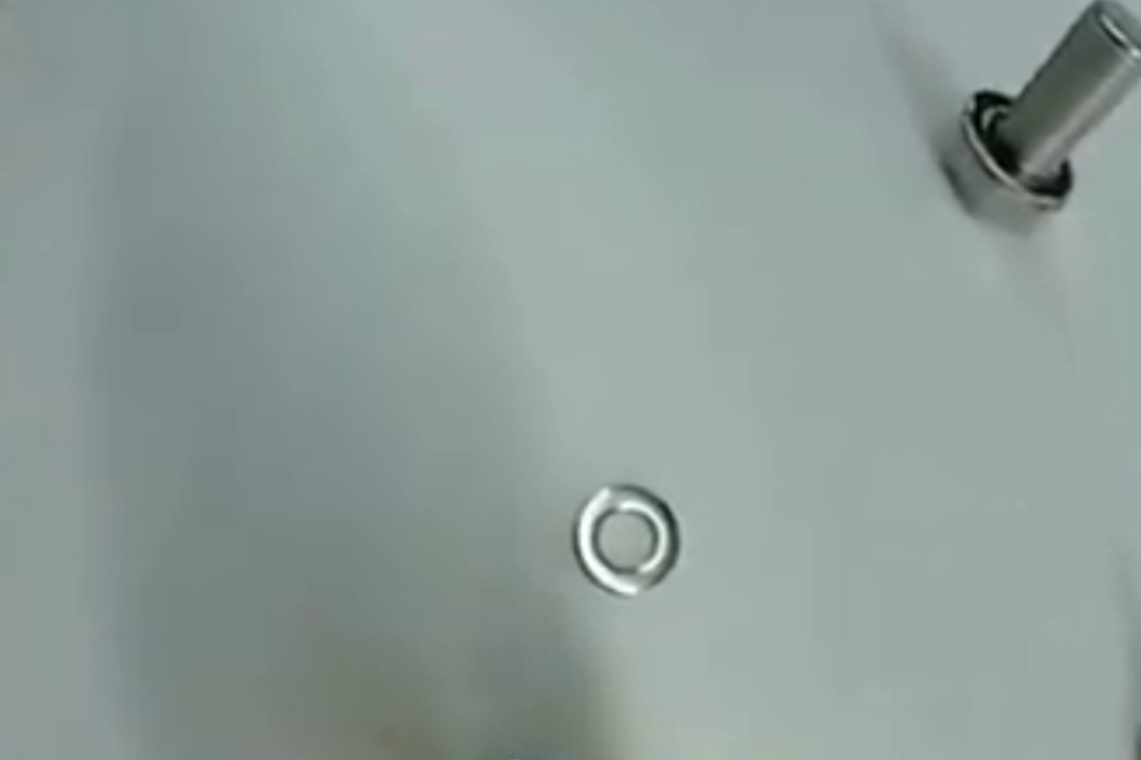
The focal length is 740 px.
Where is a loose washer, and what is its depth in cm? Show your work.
Position in the image: (631, 541)
Opposite edges: (587, 501), (663, 578)
Apparent size = √((663 − 587)² + (578 − 501)²) = 108 px
Real size ≈ 2.0 cm
Distance from the camera = focal length × real size ÷ apparent size = 740 × 2.0 ÷ 108 = 13.7 cm
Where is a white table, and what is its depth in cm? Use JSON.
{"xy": [397, 159], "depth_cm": 15.0}
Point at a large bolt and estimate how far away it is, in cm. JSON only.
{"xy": [1055, 103], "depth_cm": 11.2}
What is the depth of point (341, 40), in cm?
16.0
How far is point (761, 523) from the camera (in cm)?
13.2
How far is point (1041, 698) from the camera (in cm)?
12.2
